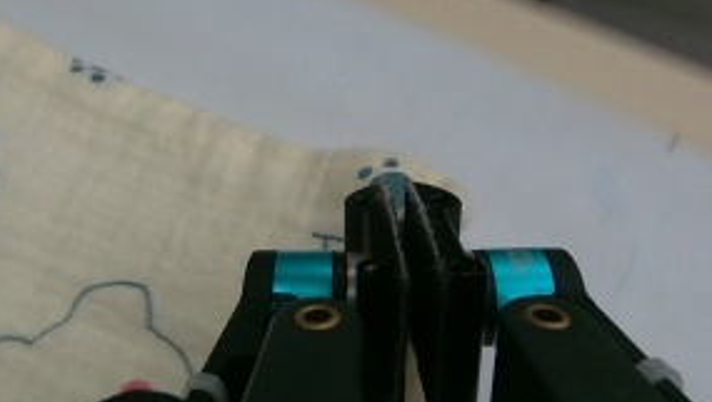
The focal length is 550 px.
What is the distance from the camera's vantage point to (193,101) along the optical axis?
7.08 inches

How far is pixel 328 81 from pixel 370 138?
30mm

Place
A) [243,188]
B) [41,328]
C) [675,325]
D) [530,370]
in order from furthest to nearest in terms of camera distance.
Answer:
1. [675,325]
2. [243,188]
3. [41,328]
4. [530,370]

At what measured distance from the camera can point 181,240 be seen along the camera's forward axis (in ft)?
0.36

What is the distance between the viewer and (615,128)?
0.19 meters

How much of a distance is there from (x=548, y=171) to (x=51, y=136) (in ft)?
0.47

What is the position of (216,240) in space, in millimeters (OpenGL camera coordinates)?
(-29, -8, -112)

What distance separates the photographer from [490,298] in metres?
0.08

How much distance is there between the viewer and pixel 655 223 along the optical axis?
0.545 ft

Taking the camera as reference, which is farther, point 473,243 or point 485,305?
point 473,243

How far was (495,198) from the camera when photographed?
0.17 m

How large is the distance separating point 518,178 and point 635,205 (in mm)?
37

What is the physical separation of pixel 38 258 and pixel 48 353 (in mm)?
22

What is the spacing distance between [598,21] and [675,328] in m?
1.38

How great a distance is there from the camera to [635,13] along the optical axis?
1.37 m

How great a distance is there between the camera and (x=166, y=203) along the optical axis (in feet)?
0.39

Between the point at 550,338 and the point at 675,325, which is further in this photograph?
the point at 675,325

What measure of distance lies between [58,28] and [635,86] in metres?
0.21

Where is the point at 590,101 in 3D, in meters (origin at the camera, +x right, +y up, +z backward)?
(0.084, 0.036, -0.196)

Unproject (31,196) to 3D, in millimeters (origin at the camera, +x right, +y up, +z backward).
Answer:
(-73, 1, -119)

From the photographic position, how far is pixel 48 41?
0.19m

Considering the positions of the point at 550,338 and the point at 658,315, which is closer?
the point at 550,338

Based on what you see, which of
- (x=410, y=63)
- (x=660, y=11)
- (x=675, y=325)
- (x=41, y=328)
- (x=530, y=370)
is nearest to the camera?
(x=530, y=370)
